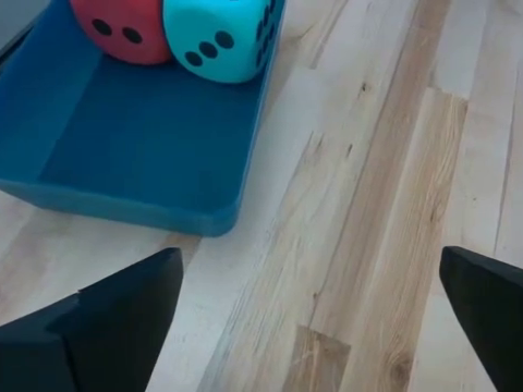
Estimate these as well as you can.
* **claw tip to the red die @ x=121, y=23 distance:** 29.2 centimetres
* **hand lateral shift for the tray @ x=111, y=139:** 16.1 centimetres to the left
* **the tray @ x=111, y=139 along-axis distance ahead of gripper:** 20.8 centimetres
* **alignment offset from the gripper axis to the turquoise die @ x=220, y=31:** 6.2 centimetres to the left, 8.6 centimetres up
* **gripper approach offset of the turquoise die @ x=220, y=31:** 21.5 centimetres
